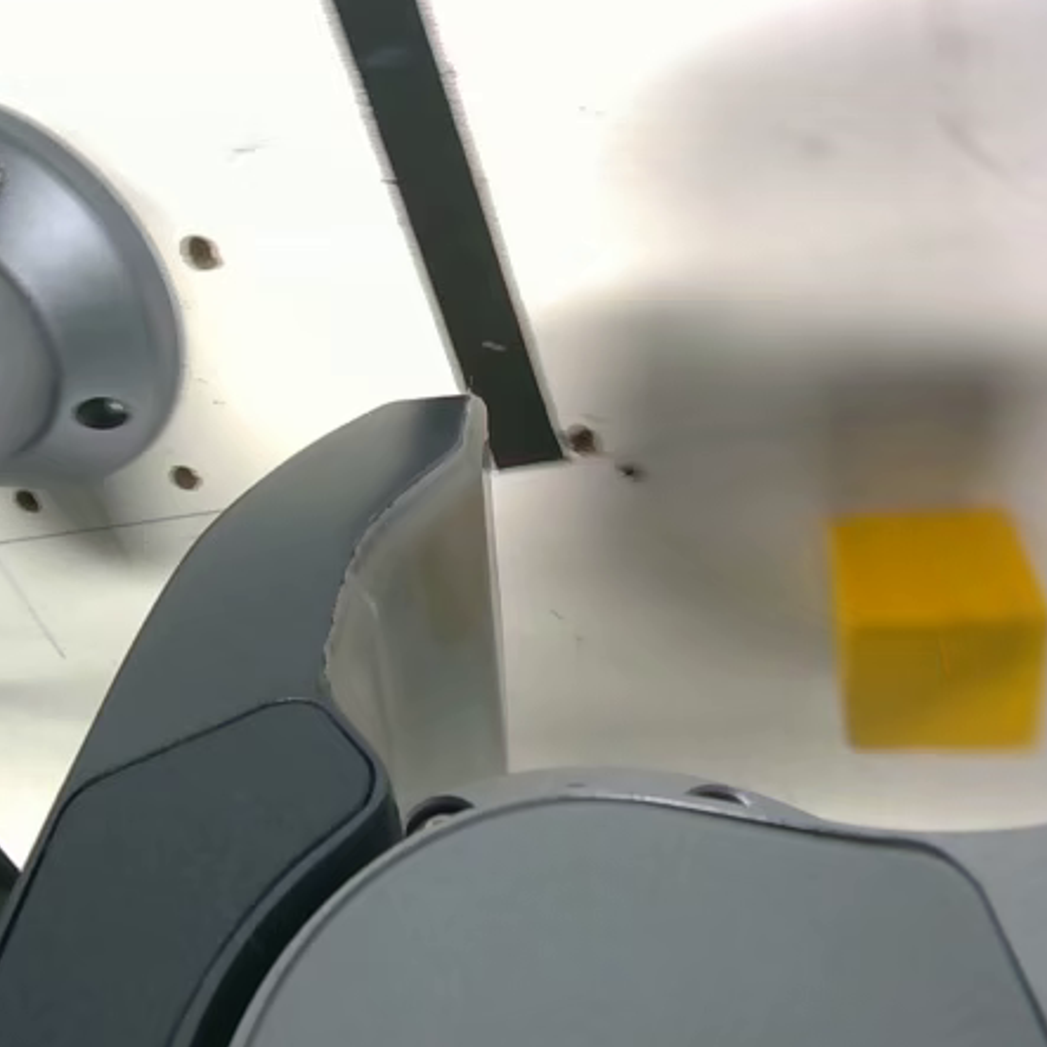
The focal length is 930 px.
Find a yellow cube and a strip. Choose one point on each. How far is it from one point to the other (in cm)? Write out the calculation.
Yellow cube: at (937, 622), depth ~ 19.2 cm
Strip: at (428, 185), depth ~ 20.3 cm
Difference in the image plane ~ 14.3 cm
Depth difference = 20.3 - 19.2 = 1.1 cm
Distance = sqrt(difference in the image plane**2 + depth difference**2) = sqrt(14.3**2 + 1.1**2) = 14.3 cm
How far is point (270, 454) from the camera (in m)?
0.254
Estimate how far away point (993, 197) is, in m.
0.181
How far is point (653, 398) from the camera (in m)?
0.221
